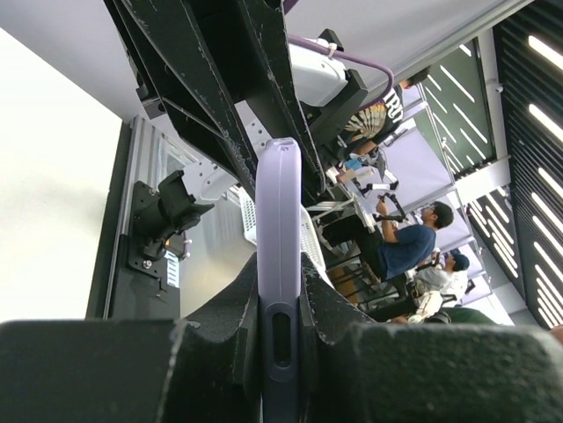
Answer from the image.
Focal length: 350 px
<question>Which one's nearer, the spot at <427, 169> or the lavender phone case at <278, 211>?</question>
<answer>lavender phone case at <278, 211></answer>
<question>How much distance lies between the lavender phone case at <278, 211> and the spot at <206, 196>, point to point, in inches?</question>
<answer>18.1</answer>
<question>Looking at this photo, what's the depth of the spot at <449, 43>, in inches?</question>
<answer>28.1</answer>
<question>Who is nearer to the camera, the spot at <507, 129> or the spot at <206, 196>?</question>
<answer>spot at <206, 196></answer>
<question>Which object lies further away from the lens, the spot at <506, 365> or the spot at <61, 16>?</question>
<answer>spot at <61, 16></answer>
